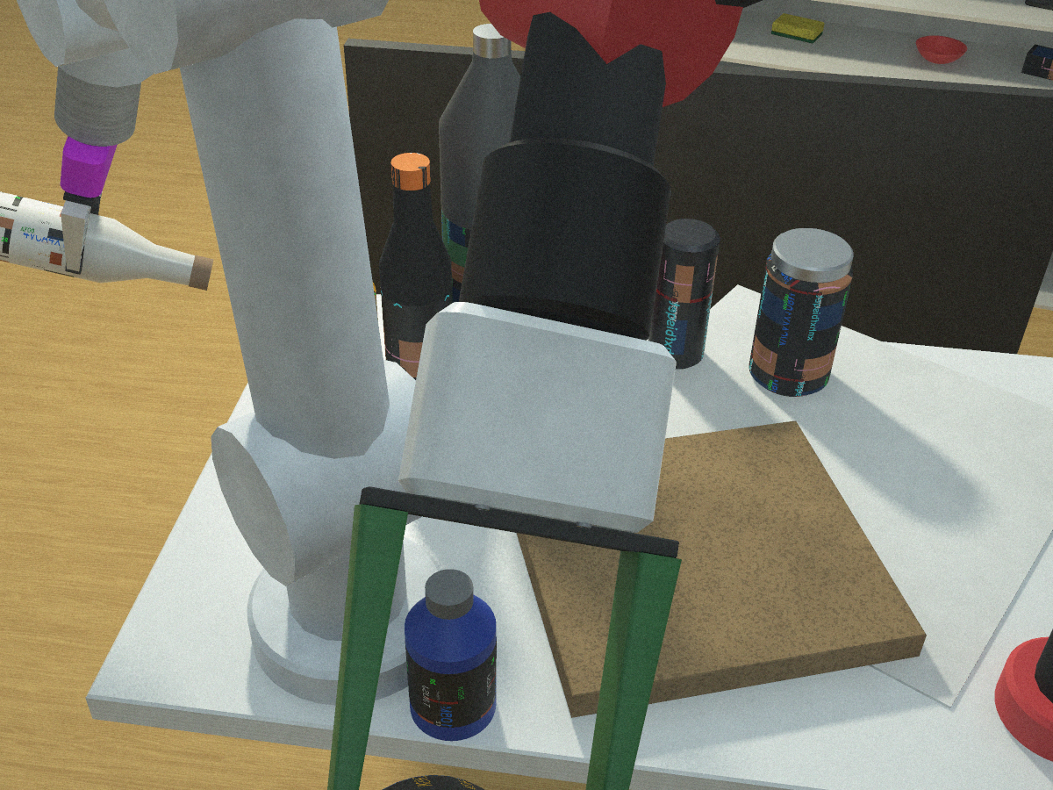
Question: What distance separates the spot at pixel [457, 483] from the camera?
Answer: 371 mm

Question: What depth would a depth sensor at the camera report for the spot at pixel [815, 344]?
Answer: 1036 mm

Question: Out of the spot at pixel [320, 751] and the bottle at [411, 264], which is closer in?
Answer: the bottle at [411, 264]

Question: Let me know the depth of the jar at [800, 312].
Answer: 1015 mm

